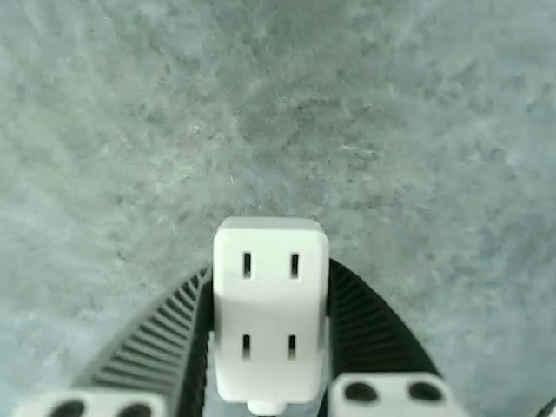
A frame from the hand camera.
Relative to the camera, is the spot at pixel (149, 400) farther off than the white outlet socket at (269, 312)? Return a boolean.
false
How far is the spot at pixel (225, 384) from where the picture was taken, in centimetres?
11.7 centimetres
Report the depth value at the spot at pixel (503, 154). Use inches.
6.9 inches
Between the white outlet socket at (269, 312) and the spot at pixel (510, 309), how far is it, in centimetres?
16.0 centimetres
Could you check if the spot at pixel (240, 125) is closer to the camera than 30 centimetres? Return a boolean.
true
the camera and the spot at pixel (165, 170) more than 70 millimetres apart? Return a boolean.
true
